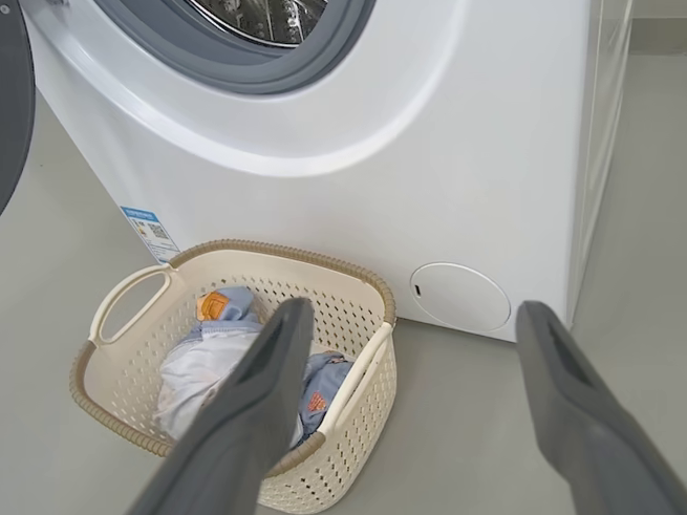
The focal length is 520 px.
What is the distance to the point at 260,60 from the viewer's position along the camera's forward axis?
1.500 feet

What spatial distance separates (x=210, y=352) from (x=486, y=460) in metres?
0.28

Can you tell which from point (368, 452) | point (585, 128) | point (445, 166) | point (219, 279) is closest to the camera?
point (585, 128)

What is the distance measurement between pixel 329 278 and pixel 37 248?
0.62m

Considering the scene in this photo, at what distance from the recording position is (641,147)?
2.324ft

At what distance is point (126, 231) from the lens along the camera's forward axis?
88.0 centimetres

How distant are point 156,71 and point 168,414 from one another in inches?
12.85

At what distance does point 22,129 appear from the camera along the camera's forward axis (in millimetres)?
465

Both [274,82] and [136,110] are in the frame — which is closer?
[274,82]

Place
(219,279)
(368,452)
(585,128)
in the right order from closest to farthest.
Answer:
1. (585,128)
2. (368,452)
3. (219,279)

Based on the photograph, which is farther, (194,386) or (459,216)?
(194,386)

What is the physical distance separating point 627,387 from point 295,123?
397 millimetres

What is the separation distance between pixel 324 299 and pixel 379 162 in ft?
0.59

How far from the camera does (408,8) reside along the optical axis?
0.34 metres

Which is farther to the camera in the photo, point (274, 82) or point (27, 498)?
point (27, 498)

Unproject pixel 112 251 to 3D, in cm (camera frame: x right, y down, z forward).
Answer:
(-35.9, -1.1, 84.9)

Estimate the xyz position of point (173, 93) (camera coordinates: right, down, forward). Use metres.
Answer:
(-0.163, -0.159, 0.510)

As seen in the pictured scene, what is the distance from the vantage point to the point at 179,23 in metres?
0.47

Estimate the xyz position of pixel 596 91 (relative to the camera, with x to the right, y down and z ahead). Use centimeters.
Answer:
(17.3, -11.3, 33.1)

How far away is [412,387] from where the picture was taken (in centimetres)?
54.0

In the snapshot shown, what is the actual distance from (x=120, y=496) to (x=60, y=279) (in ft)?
1.35

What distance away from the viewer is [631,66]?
34.57 inches

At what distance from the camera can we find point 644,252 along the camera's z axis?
57.6 centimetres
